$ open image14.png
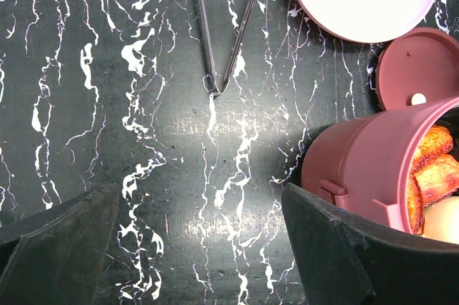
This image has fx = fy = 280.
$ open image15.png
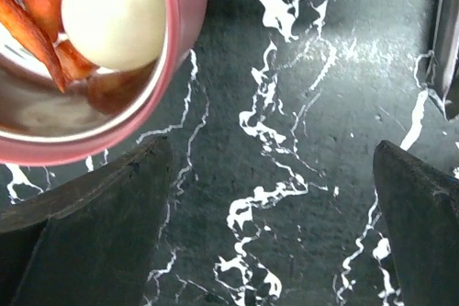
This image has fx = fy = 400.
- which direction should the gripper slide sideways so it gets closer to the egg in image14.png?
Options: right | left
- right
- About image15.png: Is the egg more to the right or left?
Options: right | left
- left
